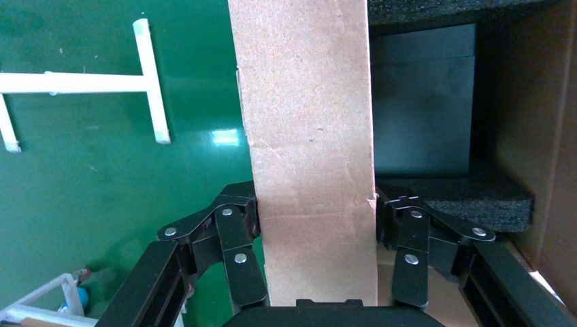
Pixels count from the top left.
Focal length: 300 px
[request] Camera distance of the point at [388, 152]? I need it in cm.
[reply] 42.2 cm from the camera.
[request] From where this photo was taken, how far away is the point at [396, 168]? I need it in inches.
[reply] Around 16.7 in.
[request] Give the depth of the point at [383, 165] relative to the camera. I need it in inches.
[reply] Roughly 16.8 in.
